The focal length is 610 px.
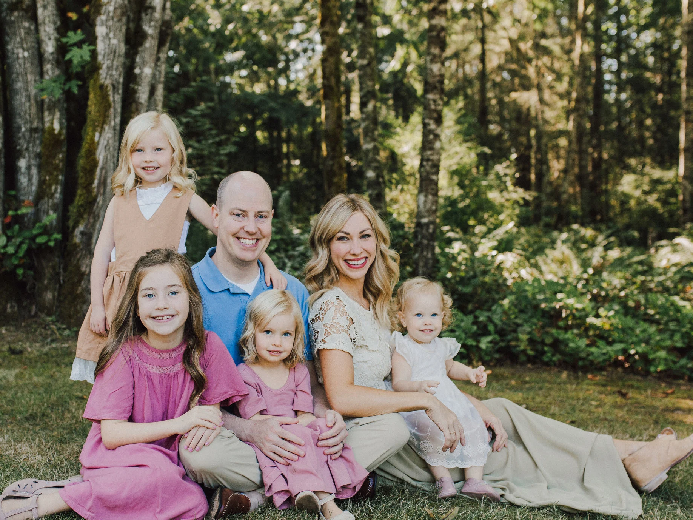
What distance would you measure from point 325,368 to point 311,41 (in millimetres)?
15293

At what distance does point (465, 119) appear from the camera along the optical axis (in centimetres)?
1768

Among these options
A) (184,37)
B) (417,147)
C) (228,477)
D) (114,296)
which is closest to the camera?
(228,477)

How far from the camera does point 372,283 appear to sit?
3439mm

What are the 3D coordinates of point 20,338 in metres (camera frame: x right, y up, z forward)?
(-3.59, -0.86, 6.42)

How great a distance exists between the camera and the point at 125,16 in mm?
6692

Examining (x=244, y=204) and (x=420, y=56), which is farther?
(x=420, y=56)

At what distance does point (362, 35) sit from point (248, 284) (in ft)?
22.9

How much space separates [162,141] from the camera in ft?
12.1

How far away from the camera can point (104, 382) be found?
2722 millimetres

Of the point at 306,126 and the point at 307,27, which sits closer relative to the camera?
the point at 307,27

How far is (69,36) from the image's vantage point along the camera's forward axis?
6.58 meters

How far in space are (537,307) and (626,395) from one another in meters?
1.71

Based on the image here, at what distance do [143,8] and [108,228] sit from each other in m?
4.40

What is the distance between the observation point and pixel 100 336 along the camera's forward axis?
350 centimetres

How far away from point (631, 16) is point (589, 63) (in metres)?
12.6

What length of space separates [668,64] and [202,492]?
32.1m

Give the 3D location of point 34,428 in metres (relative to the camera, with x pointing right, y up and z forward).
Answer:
(-2.18, -1.18, 4.05)

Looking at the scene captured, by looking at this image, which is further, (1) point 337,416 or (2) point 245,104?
(2) point 245,104

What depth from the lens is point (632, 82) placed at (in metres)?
29.7

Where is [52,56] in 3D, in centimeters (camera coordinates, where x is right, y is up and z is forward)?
(-334, 231, 675)

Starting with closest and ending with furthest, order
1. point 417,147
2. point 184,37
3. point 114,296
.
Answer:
1. point 114,296
2. point 184,37
3. point 417,147

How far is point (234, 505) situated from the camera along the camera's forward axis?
2.76m
